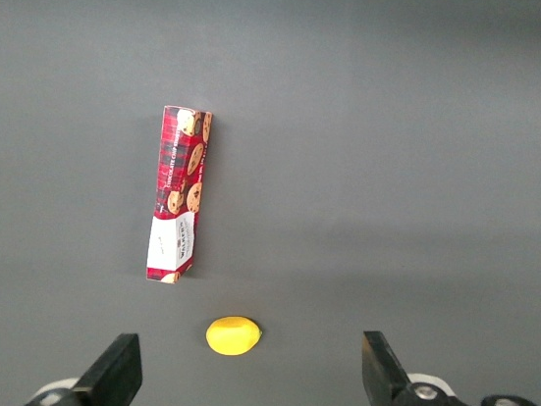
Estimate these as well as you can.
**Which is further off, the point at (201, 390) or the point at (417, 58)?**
The point at (201, 390).

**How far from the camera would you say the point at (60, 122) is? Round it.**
21 inches.

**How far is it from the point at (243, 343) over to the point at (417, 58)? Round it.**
19 inches.

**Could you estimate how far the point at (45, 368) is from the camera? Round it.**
24 inches.

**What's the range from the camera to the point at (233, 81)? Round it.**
21 inches.

